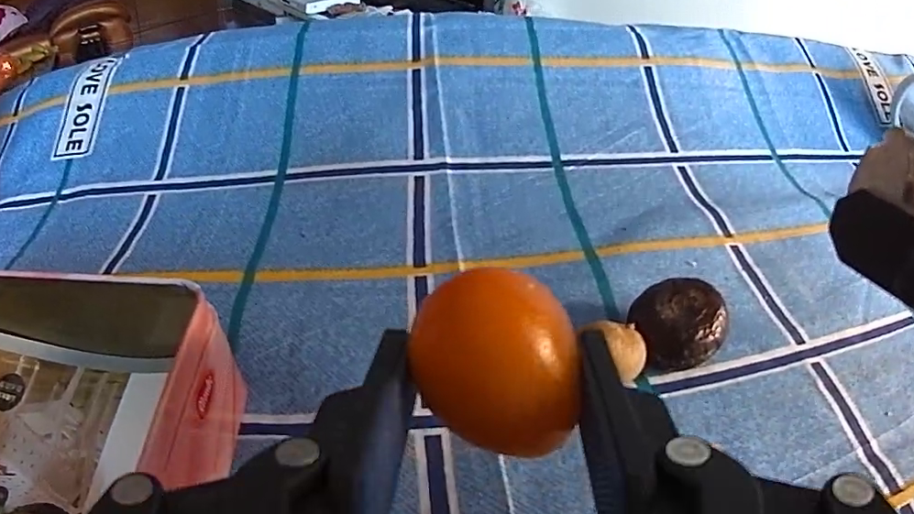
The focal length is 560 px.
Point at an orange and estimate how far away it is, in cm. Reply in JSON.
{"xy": [490, 344], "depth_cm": 10.0}
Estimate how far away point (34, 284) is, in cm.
16.0
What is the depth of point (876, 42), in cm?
95.1
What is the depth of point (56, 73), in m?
0.318
